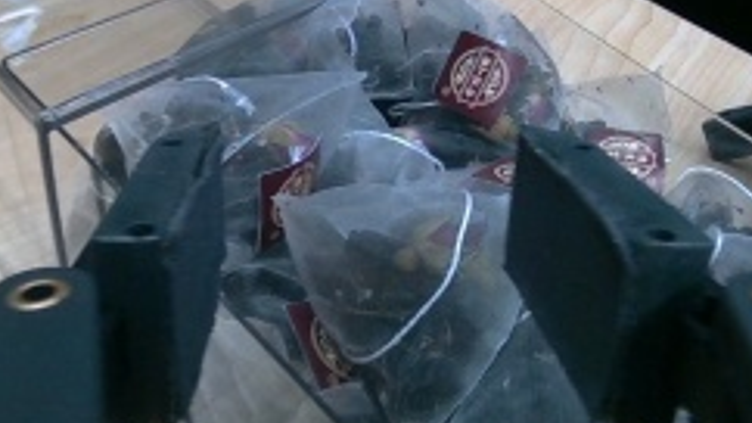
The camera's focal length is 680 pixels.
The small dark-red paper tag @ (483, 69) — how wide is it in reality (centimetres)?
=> 1.8 centimetres
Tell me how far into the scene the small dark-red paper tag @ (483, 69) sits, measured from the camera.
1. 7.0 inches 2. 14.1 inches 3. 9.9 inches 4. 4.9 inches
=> 1.
